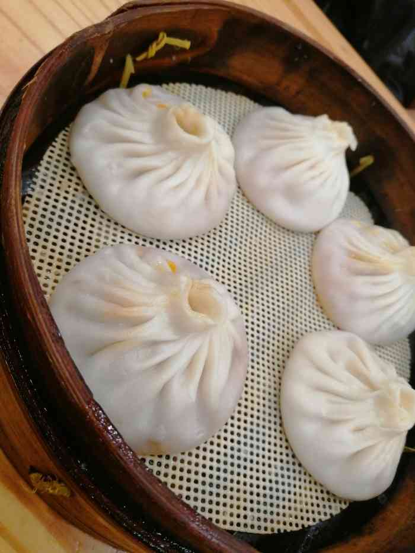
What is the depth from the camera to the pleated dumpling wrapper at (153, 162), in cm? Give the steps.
Opposite edges: (70, 158), (234, 158)
True size across the line of sight ≈ 5.9 cm
Apparent size = 234 - 70 = 164 px
Focal length ≈ 420 px
Distance = focal length · true size / apparent size = 420 · 5.9 / 164 = 15.1 cm
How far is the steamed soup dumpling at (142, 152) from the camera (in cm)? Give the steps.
Opposite edges: (70, 158), (234, 158)
True size across the line of sight ≈ 5.9 cm
Apparent size = 234 - 70 = 164 px
Distance = focal length · true size / apparent size = 420 · 5.9 / 164 = 15.1 cm
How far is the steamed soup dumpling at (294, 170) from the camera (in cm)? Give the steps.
Opposite edges: (294, 113), (294, 231)
True size across the line of sight ≈ 5.2 cm
Apparent size = 231 - 113 = 118 px
Distance = focal length · true size / apparent size = 420 · 5.2 / 118 = 18.5 cm
